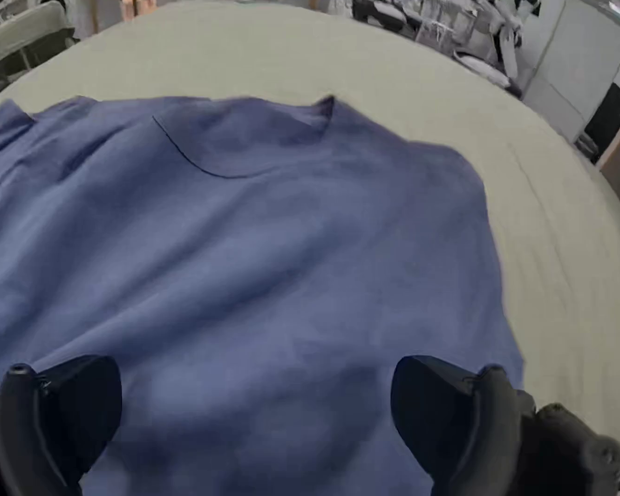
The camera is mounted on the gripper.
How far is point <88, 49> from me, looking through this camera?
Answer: 11.1 inches
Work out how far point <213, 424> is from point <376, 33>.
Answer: 33.8 inches
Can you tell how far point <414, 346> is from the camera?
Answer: 5.4 inches
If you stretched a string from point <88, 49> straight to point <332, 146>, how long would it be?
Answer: 20.9 inches
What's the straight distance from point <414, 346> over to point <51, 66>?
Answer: 25.6 inches
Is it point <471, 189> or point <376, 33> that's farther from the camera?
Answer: point <376, 33>
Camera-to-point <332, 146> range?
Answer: 7.7 inches
